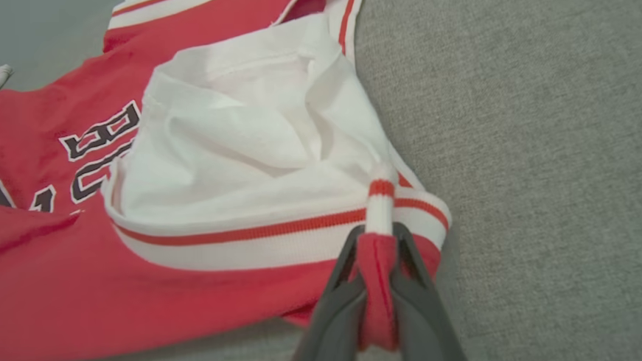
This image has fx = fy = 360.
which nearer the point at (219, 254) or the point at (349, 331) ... the point at (349, 331)
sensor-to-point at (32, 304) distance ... 18.2 centimetres
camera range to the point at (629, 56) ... 11.6 centimetres
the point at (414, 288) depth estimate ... 7.6 centimetres
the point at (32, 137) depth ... 26.2 centimetres
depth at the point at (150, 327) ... 15.1 centimetres
